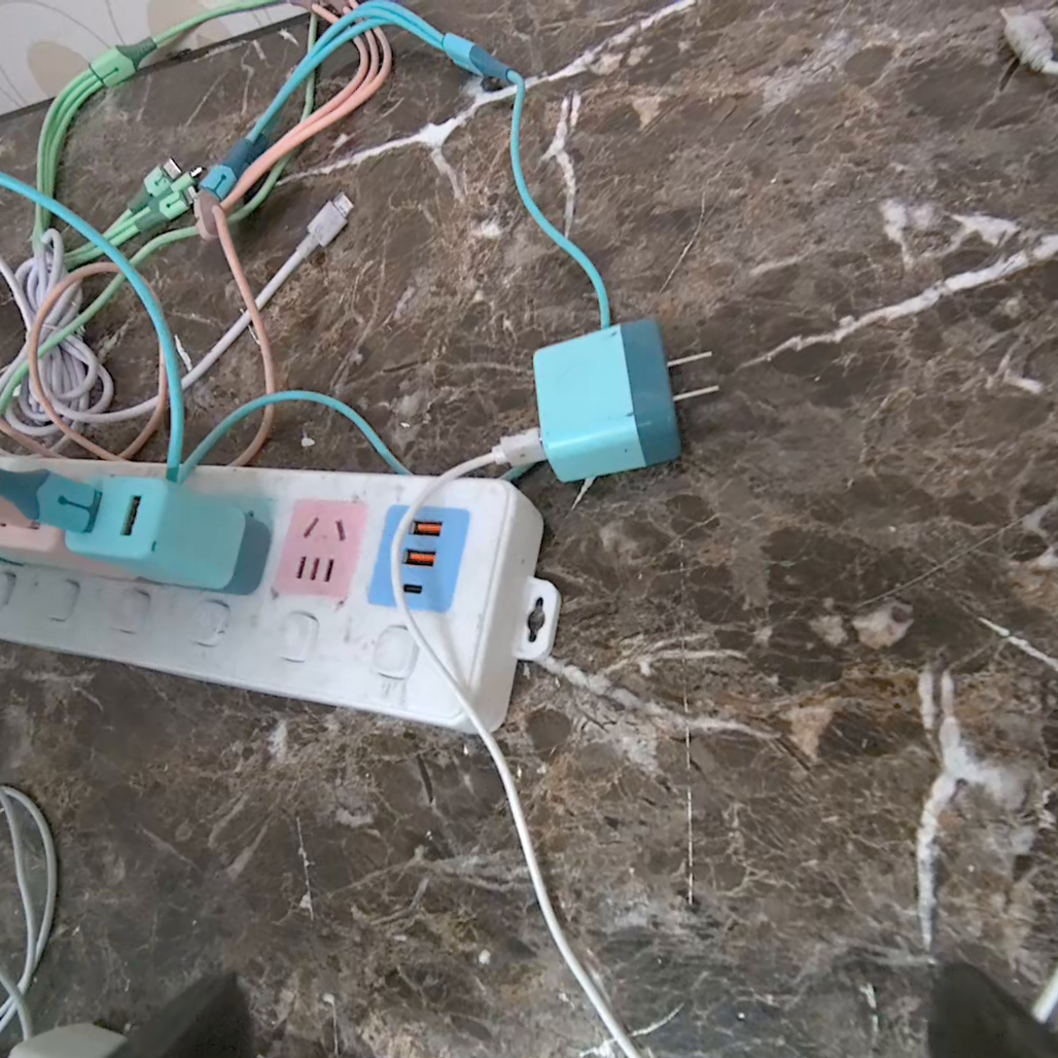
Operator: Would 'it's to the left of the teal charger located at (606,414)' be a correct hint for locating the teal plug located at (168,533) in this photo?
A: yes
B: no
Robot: A
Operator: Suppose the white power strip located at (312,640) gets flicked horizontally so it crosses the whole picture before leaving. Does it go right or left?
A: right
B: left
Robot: A
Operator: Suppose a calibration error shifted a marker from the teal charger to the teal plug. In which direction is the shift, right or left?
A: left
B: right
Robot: A
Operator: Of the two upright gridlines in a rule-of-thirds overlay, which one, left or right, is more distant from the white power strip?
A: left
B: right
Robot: B
